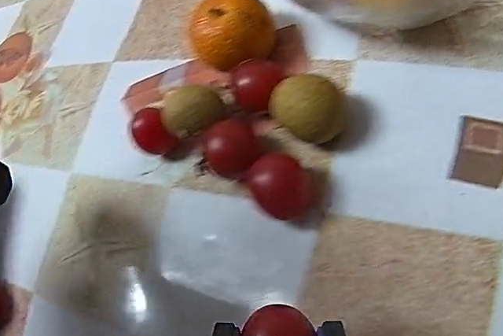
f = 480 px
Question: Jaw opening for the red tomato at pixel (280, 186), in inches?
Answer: Best guess: 1.0 in.

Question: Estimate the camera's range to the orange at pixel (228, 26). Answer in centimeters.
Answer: Roughly 18.0 cm.

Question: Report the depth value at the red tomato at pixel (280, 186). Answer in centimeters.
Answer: That's 16.2 cm.

